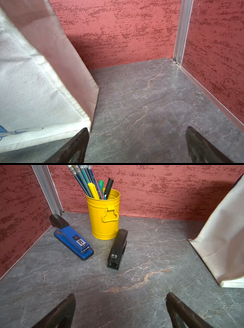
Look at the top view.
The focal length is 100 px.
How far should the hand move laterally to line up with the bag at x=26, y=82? 15.0 cm left
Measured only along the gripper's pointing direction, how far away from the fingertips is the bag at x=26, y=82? 5.5 cm
